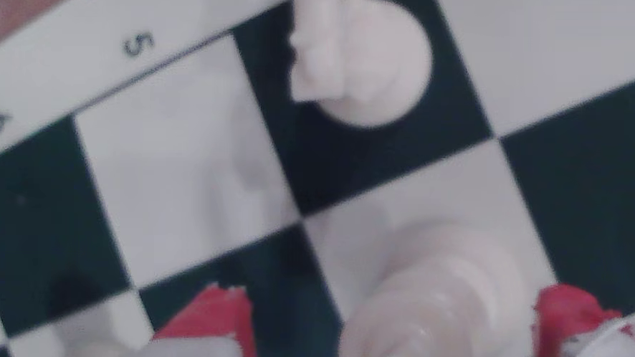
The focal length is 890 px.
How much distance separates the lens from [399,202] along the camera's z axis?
0.510 feet

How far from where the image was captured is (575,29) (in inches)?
5.79

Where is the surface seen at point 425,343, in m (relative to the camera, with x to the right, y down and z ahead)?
(0.013, 0.020, 0.106)

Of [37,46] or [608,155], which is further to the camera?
[37,46]

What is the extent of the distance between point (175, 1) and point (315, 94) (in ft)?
0.19

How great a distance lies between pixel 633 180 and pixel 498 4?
1.52 inches

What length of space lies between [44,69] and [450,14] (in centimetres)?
8.5

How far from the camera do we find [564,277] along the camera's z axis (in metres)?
0.15

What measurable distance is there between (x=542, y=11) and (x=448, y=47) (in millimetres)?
18

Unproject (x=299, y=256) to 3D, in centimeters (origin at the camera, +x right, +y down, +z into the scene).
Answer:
(-0.3, 1.4, 16.0)

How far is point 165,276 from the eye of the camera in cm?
16.8

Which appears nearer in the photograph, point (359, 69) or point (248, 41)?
point (359, 69)

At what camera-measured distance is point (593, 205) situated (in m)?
0.15

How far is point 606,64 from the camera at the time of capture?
0.15m

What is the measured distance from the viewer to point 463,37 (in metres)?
0.15

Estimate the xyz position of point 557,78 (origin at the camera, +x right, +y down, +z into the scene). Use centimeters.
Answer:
(4.1, -1.7, 14.8)

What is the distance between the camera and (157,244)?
16.8 cm

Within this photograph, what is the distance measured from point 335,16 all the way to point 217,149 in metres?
0.05

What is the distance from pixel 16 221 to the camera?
17.8cm

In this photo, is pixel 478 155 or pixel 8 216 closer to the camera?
pixel 478 155

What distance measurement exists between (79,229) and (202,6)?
0.05 meters
